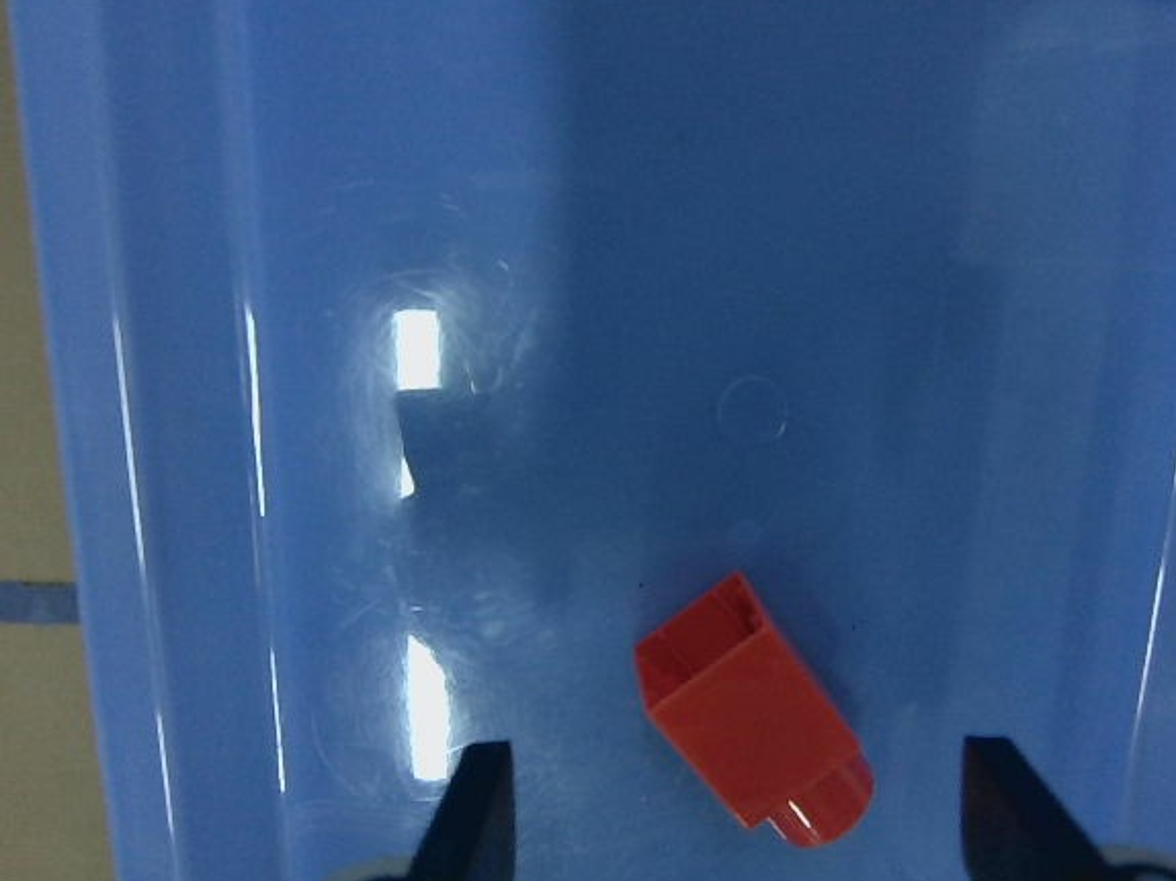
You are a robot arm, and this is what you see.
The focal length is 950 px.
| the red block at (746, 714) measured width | 0.032 meters |
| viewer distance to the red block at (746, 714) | 0.197 meters |
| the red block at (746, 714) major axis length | 0.059 meters |
